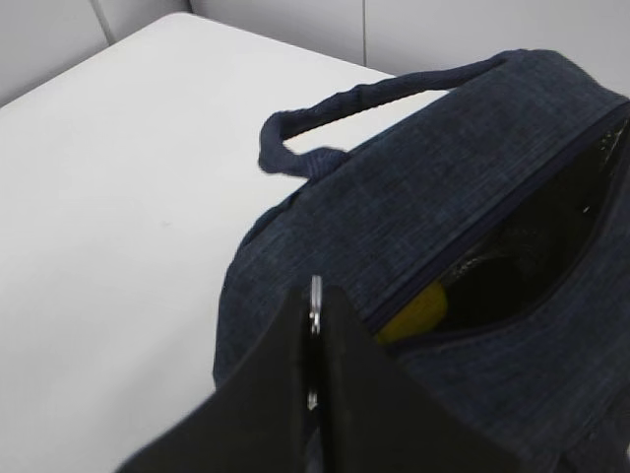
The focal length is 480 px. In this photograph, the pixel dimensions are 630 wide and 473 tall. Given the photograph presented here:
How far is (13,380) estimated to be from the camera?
36.9 centimetres

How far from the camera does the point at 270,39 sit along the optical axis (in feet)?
2.183

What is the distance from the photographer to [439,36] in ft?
1.751

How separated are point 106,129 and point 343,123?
283 mm

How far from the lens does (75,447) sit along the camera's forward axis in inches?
12.90

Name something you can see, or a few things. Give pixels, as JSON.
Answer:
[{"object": "yellow lemon", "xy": [418, 310]}, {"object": "bag", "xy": [443, 207]}]

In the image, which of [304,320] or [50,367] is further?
[50,367]

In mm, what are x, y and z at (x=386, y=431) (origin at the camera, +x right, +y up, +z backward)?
(9, -28, -64)

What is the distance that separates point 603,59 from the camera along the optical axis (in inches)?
17.10

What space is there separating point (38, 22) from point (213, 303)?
504 mm

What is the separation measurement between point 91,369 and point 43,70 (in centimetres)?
49.1

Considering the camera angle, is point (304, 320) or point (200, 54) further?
point (200, 54)

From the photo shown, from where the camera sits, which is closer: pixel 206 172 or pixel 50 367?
pixel 50 367

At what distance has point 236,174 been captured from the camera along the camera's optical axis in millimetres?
489

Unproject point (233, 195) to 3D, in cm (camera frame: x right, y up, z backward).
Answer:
(-8.1, 2.2, -47.1)

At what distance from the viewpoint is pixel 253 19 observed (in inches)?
28.70

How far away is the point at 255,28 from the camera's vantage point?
73.9 cm
